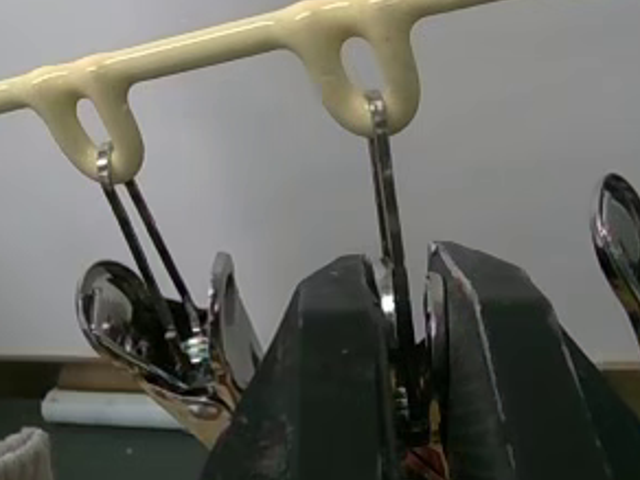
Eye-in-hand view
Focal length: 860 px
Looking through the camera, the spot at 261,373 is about 0.080 meters away.
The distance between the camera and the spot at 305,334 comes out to 0.080 meters.
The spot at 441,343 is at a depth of 0.096 meters.
